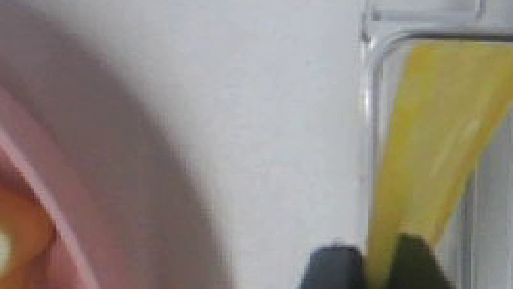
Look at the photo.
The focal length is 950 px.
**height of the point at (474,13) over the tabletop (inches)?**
Its height is 0.0 in.

